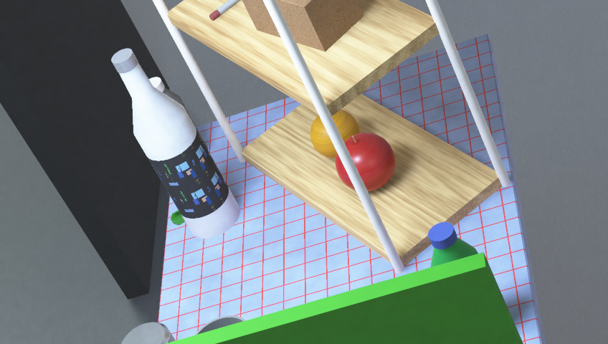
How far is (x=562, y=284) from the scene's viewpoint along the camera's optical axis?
294.5 centimetres

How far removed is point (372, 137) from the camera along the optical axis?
2040 millimetres

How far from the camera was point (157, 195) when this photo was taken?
11.924 ft

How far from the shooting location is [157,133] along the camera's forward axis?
2.037m

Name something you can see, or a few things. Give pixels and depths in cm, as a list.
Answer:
- bottle (177, 153): 205.8 cm

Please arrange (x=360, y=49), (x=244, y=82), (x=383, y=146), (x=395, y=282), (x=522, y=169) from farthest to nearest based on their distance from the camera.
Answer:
(x=244, y=82), (x=522, y=169), (x=383, y=146), (x=360, y=49), (x=395, y=282)

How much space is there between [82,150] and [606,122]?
3.607 ft

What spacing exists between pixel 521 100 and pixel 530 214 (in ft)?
1.218

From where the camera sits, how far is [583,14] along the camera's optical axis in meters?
3.549

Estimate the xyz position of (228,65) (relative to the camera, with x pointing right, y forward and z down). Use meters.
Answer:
(-0.193, 3.955, -0.271)

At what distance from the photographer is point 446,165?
204.9cm

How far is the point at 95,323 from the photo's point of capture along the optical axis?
3388 mm

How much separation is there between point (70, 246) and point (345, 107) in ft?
5.095

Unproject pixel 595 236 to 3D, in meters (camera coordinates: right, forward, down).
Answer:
(0.565, 3.008, 0.124)

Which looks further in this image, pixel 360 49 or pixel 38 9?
pixel 38 9

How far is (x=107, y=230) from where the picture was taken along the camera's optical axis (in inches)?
128.85

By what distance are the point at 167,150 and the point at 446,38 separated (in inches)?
16.72

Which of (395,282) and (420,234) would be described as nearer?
(395,282)
